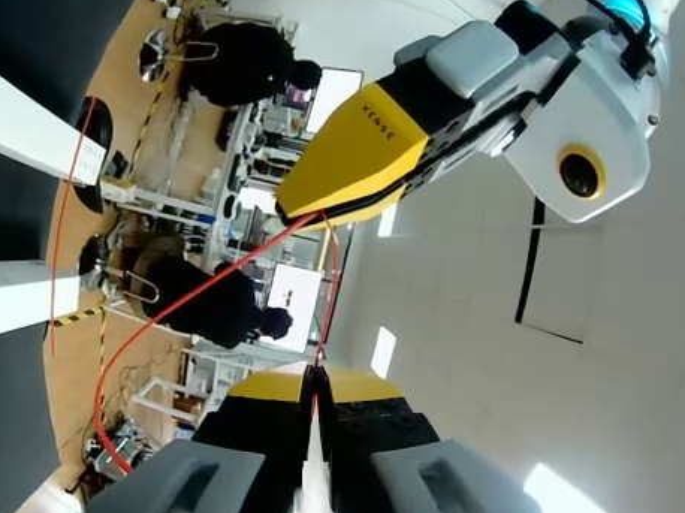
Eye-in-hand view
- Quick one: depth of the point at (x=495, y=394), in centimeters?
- The distance from the camera to the point at (x=495, y=394) is 172 cm.
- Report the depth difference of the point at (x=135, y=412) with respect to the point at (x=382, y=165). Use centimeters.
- The point at (x=135, y=412) is more remote from the camera than the point at (x=382, y=165) by 235 cm.
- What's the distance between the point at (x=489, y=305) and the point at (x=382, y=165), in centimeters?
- The Euclidean distance from the point at (x=489, y=305) to the point at (x=382, y=165) measures 227 cm.
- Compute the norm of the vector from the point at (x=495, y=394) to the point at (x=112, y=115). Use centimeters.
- From the point at (x=495, y=394) to the point at (x=112, y=115) it is 289 cm.
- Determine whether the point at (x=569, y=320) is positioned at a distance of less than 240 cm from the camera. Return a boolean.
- true
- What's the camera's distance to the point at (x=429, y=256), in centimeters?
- The point at (x=429, y=256) has a depth from the camera of 326 cm.
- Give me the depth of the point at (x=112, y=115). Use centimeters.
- The point at (x=112, y=115) sits 132 cm from the camera.
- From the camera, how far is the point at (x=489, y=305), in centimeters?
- From the lens, the point at (x=489, y=305) is about 207 cm away.
